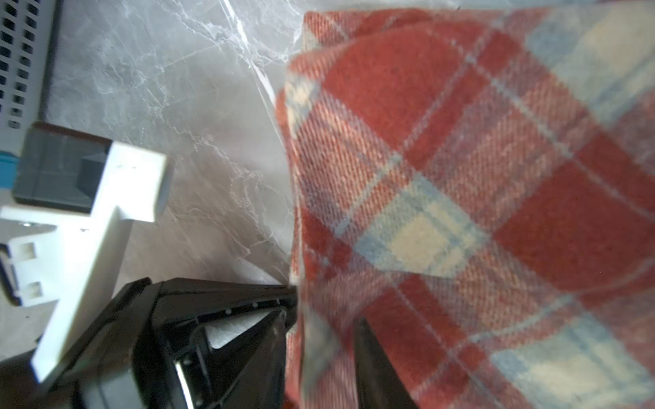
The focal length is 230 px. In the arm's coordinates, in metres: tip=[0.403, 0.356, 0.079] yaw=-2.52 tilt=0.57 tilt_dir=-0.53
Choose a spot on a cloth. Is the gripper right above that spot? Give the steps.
Cloth: pixel (467, 126)
Spot straight below the gripper: (340, 282)
Offset right in the image: about 0.057 m
Offset up in the image: about 0.073 m
Image right, in the arm's axes = (cos(yaw), sin(yaw)) = (cos(-2.52), sin(-2.52)) = (-0.813, -0.582)
Image up, in the arm's axes = (-sin(yaw), cos(yaw)) = (0.582, -0.813)
Move = offset right * image right + offset up * image up = 0.057 * (-0.813, -0.582) + 0.073 * (0.582, -0.813) = (-0.004, -0.093) m
Goal = tip + move = (0.403, 0.356) + (-0.004, -0.093) = (0.399, 0.263) m
Length of the move = sqrt((-0.004)^2 + (-0.093)^2) = 0.093 m
Lined up (within 0.02 m)? 0.093 >= 0.02, so no
